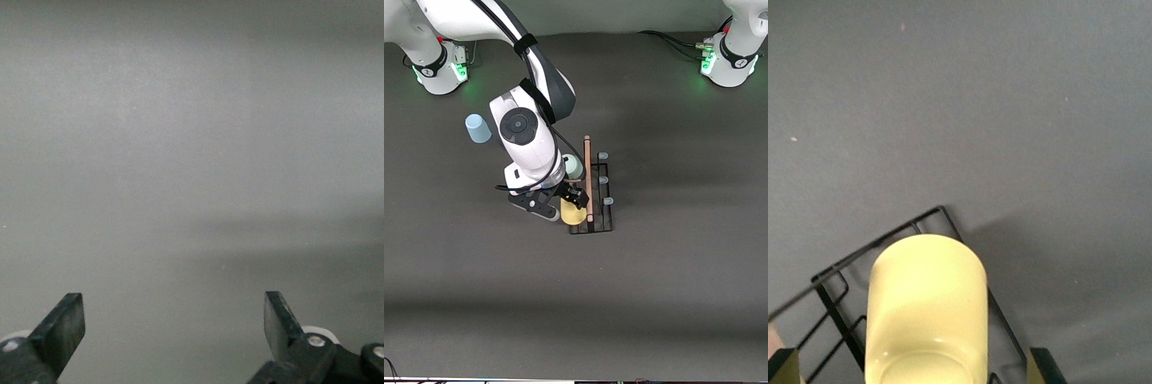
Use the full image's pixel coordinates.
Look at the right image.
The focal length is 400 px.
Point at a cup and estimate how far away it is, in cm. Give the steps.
Position in the image: (927, 324)
Endpoints: (866, 329), (987, 329)
Span in pixels = 987 - 866 = 121 px
Real span ≈ 6.0 cm
Depth = focal length * real span / span in pixels = 400 * 6.0 / 121 = 19.8 cm
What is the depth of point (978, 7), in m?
0.30
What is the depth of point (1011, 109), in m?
0.30
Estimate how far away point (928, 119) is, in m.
0.31
